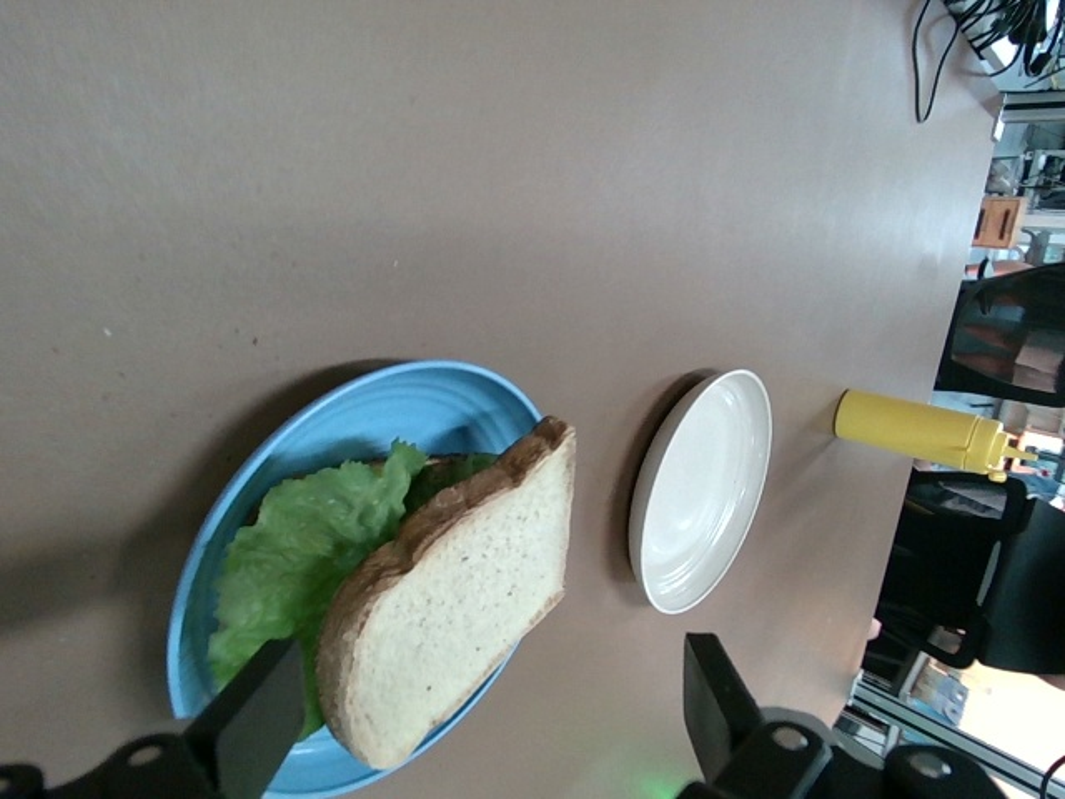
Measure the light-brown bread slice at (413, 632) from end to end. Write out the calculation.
True size ≈ 13.2 cm
Endpoints: (326, 720), (573, 473)
Apparent size = sqrt((573 - 326)^2 + (720 - 473)^2) = 349 px
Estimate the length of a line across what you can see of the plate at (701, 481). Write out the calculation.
True size ≈ 19.5 cm
Endpoints: (658, 608), (738, 370)
Apparent size = sqrt((738 - 658)^2 + (608 - 370)^2) = 251 px
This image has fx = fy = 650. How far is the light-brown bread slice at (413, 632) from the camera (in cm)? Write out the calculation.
Depth = focal length * true size / apparent size = 650 * 13.2 / 349 = 24.6 cm
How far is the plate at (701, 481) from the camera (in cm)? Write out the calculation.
Depth = focal length * true size / apparent size = 650 * 19.5 / 251 = 50.5 cm
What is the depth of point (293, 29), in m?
0.220
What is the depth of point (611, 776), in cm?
56.3
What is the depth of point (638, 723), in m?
0.578
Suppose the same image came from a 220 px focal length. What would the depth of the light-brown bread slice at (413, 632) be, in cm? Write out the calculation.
Depth = focal length * true size / apparent size = 220 * 13.2 / 349 = 8.3 cm
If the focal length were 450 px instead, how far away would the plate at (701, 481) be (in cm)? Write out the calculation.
Depth = focal length * true size / apparent size = 450 * 19.5 / 251 = 35.0 cm
